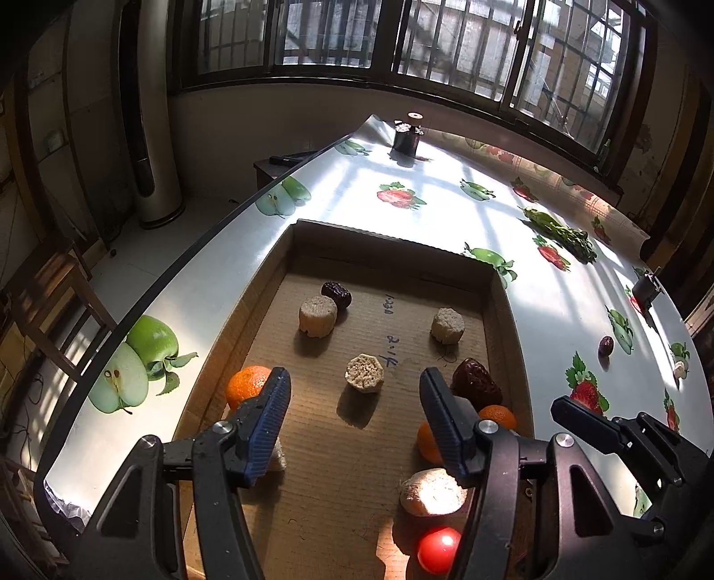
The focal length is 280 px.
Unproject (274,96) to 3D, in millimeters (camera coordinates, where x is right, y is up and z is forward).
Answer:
(-413, 1033, 1063)

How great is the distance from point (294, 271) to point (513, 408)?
218mm

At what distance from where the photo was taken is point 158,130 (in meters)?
1.073

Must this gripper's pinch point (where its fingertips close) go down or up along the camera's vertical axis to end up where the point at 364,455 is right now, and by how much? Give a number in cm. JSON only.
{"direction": "down", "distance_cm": 6.2}

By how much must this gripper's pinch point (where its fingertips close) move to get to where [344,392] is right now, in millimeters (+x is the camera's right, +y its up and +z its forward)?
(-7, -28, 48)

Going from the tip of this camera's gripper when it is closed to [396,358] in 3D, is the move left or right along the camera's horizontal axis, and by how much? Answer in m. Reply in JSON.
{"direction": "right", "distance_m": 0.031}

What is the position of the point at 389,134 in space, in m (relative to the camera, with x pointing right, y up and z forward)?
(0.080, 0.395, 0.563)

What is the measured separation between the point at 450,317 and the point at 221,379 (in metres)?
0.177

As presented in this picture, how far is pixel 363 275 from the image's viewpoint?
10.07 inches

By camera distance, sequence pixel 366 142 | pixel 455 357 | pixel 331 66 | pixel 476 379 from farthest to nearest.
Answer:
pixel 331 66
pixel 366 142
pixel 455 357
pixel 476 379

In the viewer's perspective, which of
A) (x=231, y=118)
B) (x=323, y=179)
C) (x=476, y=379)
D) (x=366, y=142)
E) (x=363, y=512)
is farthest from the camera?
(x=231, y=118)

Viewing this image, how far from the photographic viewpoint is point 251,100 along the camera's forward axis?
42.95 inches

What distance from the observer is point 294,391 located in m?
0.174

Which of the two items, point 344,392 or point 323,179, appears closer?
point 344,392

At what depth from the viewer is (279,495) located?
12.7cm

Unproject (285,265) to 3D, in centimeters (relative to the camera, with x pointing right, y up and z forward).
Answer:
(-6.4, 3.2, 24.4)

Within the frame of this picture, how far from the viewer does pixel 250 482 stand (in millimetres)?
61

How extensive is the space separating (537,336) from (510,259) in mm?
123

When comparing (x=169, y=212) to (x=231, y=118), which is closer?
(x=231, y=118)

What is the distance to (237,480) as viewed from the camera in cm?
5.9

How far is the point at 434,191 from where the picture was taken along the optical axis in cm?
42.1

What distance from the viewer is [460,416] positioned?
0.262 feet

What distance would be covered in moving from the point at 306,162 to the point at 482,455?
0.419 metres

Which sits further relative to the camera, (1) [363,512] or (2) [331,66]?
(2) [331,66]

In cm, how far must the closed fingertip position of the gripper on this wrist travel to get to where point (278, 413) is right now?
4.7

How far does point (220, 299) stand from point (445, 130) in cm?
122.1

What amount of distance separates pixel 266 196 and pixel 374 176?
0.211m
